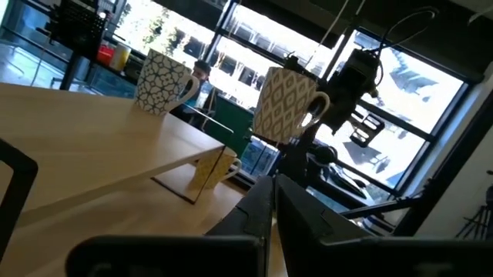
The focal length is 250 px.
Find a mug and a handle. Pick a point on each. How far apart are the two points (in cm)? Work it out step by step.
Mug: pixel (165, 76), depth ~ 45.0 cm
Handle: pixel (232, 173), depth ~ 70.4 cm
Offset across the image ~ 23.3 cm
Depth offset = 70.4 - 45.0 = 25.4 cm
Straight-line distance = sqrt(offset across the image**2 + depth offset**2) = sqrt(23.3**2 + 25.4**2) = 34.5 cm
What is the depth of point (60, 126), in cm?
24.6
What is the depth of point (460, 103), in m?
2.809
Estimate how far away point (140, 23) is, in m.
3.289
